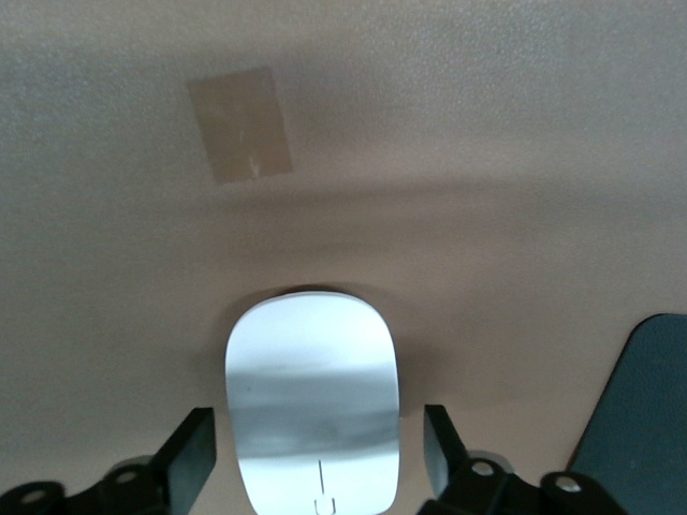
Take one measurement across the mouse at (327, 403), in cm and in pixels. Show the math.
True size ≈ 6.0 cm
Edges: (228, 403), (398, 403)
Apparent size = 398 - 228 = 170 px
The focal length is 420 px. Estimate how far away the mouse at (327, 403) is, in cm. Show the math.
Depth = focal length · true size / apparent size = 420 · 6.0 / 170 = 14.8 cm
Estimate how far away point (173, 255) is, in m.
0.134
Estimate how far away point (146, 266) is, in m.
0.135
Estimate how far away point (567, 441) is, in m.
0.184
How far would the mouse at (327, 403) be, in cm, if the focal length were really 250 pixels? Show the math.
Depth = focal length · true size / apparent size = 250 · 6.0 / 170 = 8.8 cm
